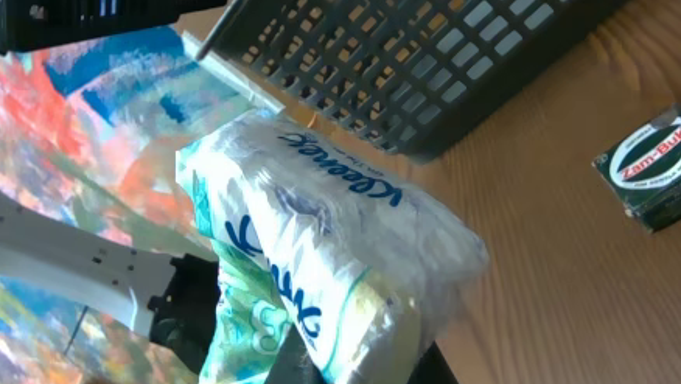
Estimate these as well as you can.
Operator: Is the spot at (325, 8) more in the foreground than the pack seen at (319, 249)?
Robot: No
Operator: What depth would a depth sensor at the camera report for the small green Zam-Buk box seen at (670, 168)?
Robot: It's roughly 29.1 centimetres from the lens.
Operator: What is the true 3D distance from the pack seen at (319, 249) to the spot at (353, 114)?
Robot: They're about 48.2 centimetres apart.
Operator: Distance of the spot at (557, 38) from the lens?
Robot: The spot at (557, 38) sits about 48.3 centimetres away.
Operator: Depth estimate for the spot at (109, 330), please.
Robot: Looks like 143.0 centimetres.
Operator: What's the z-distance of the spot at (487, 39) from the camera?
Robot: The depth is 48.2 centimetres.
